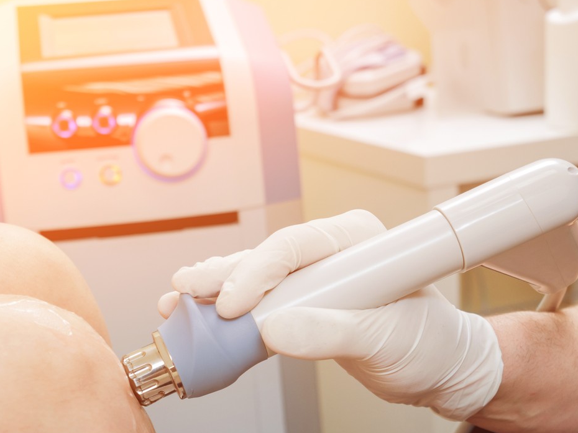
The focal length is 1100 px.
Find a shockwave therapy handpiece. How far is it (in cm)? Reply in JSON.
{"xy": [383, 273], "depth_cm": 54.7}
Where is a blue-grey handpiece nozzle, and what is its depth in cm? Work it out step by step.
Pixel: (194, 353)
Opposite edges: (129, 376), (256, 330)
Size in the image = √((256 − 129)² + (376 − 330)²) = 135 px
Actual size ≈ 6.5 cm
Distance = focal length × actual size / size in the image = 1100 × 6.5 / 135 = 53.0 cm
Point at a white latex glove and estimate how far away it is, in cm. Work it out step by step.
Pixel: (357, 340)
Opposite edges: (183, 268), (498, 382)
Size in the image = √((498 − 183)² + (382 − 268)²) = 335 px
Actual size ≈ 17.8 cm
Distance = focal length × actual size / size in the image = 1100 × 17.8 / 335 = 58.4 cm
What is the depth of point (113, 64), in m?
0.816
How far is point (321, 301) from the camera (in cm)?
54.7
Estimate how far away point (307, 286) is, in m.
0.547
